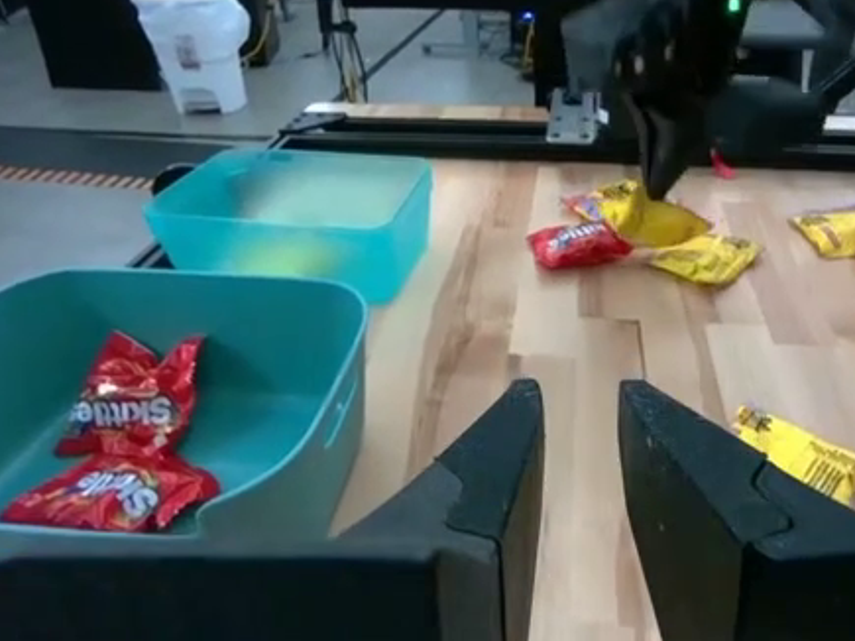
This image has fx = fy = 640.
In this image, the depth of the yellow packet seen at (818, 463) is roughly 309 mm.
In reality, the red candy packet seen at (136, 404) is 58 mm wide.
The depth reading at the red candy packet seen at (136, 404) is 332 mm.
